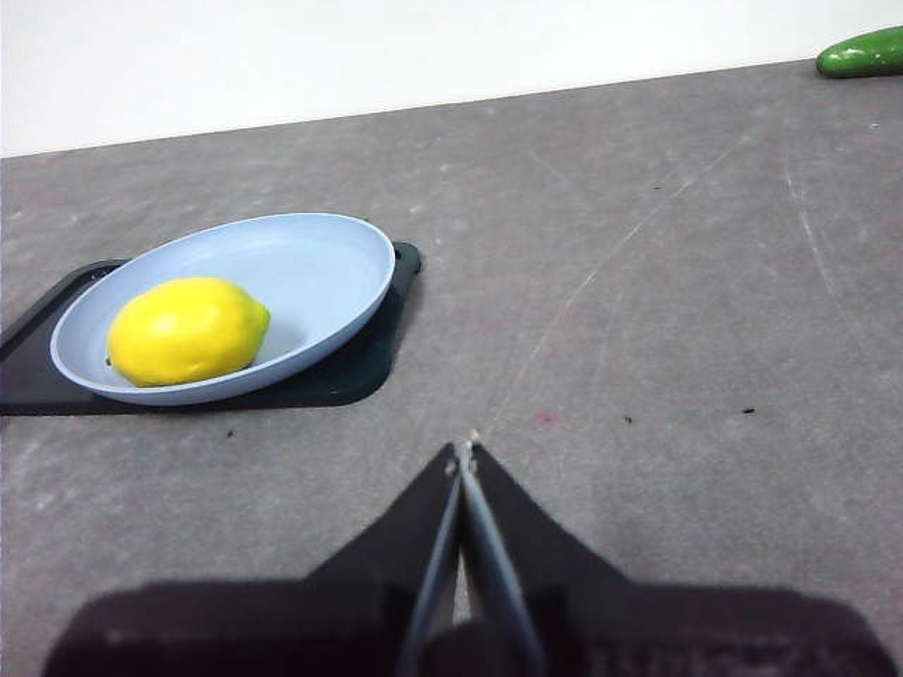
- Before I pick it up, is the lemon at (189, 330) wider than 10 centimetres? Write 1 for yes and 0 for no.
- 0
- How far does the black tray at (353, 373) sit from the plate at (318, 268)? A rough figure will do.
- Looks like 12 centimetres.
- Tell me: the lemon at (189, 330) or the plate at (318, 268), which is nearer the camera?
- The lemon is nearer the lens.
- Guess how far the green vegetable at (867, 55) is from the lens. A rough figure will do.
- Roughly 61 centimetres from the viewpoint.
